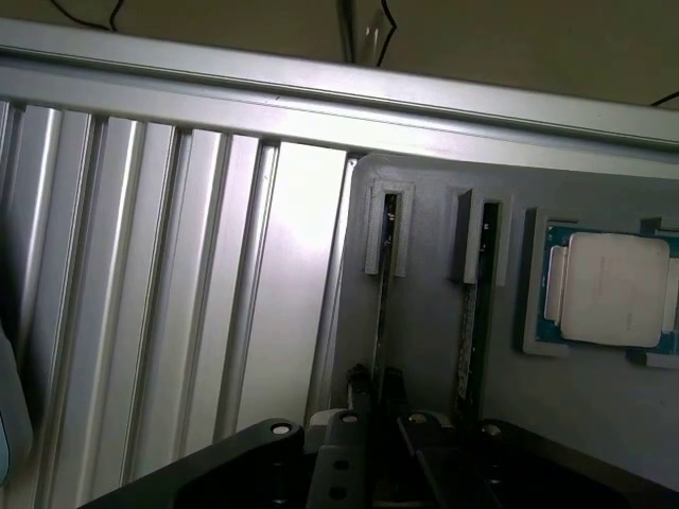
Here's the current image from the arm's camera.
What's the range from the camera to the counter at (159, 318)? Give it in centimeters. 18.7 cm
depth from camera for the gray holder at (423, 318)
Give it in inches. 6.8 in
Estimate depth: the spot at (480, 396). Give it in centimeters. 16.0 cm
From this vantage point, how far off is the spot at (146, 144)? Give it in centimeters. 18.7 cm
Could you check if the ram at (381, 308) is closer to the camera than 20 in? Yep
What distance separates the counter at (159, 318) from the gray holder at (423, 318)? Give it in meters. 0.117 m
